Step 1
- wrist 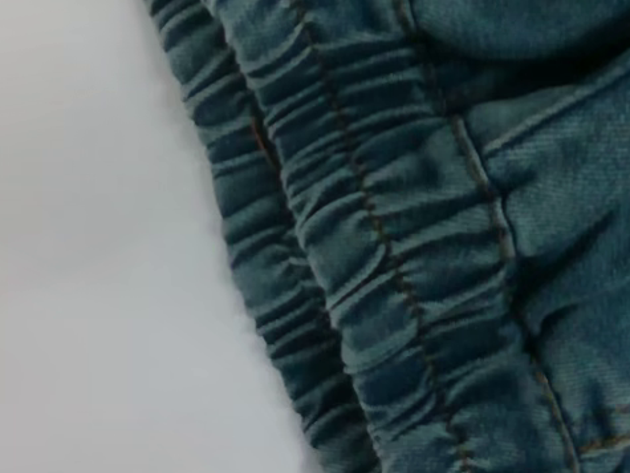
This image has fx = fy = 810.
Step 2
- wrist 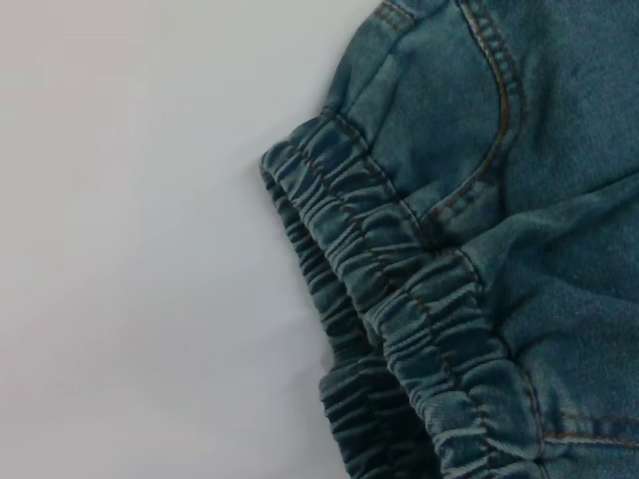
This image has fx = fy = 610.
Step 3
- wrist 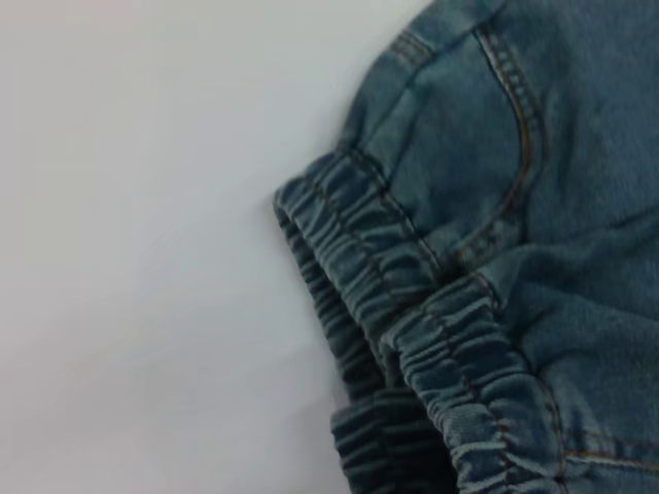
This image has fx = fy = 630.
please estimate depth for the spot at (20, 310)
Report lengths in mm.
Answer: 303 mm
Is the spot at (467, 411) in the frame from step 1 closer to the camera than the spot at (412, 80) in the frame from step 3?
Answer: Yes
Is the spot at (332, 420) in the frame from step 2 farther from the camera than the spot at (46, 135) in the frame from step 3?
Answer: No
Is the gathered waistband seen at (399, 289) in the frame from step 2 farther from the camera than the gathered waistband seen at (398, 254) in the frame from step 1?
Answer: Yes
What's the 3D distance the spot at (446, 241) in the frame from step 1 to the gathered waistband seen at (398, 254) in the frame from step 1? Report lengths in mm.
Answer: 11 mm
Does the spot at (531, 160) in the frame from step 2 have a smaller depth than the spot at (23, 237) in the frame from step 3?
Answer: Yes
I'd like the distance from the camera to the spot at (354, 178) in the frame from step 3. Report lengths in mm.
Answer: 272 mm
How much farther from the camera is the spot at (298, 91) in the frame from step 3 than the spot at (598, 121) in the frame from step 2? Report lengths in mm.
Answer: 50 mm
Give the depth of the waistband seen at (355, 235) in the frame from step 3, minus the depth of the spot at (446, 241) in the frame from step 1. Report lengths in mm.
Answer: 82 mm
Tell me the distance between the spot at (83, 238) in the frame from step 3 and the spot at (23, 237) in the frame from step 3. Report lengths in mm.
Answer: 32 mm
